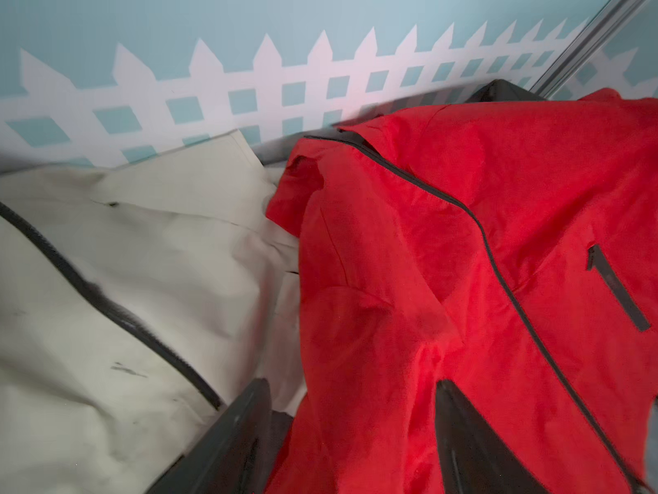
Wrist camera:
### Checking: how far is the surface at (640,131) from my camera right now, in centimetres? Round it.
About 25 cm

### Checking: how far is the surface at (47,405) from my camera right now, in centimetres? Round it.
About 20 cm

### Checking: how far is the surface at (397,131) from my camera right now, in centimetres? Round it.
About 35 cm

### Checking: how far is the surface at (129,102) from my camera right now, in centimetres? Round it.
About 27 cm

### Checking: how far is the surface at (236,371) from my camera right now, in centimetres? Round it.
About 25 cm

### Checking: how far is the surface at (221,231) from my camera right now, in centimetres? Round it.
About 29 cm

